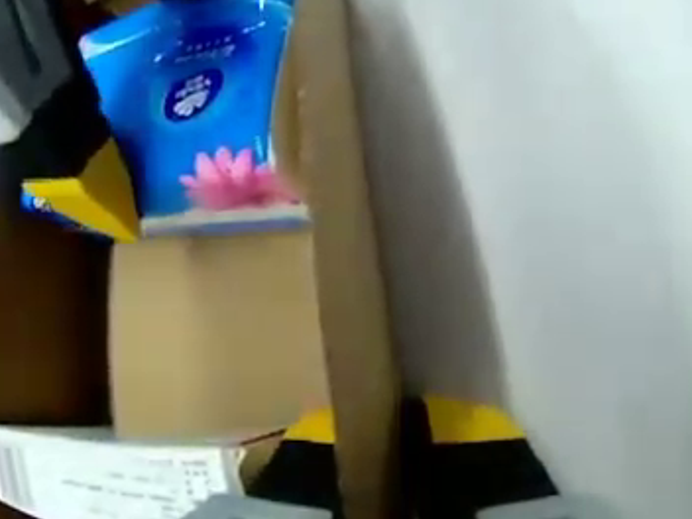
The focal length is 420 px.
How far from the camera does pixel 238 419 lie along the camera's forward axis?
5.37 inches

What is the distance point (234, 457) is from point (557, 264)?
4.61 inches

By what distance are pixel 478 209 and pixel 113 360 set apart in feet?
0.541

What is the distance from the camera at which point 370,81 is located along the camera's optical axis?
0.172 metres

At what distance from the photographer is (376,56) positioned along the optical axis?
0.576 feet

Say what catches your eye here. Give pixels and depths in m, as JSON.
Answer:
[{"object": "open cardboard shoe box", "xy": [209, 331], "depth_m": 0.151}, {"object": "white table", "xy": [622, 193], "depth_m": 0.130}, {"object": "white label", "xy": [111, 478], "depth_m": 0.079}, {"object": "blue soft tissue pack", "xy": [219, 75], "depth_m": 0.113}]

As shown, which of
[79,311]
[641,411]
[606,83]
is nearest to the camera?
[641,411]

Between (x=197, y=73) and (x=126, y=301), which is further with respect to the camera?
(x=126, y=301)

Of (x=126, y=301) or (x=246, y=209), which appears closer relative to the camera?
(x=246, y=209)

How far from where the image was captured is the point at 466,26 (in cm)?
16.8

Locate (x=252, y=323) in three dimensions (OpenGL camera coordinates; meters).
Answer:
(-0.034, -0.024, -0.148)

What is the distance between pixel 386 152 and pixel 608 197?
3.52 inches

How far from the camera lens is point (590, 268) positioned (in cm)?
12.7

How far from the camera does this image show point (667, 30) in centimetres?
13.9

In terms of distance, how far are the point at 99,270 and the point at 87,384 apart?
0.054 metres

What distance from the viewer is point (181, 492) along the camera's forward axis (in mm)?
73

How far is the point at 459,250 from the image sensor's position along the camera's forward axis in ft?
0.465

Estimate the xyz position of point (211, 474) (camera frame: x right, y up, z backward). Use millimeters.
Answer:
(-28, -44, -73)
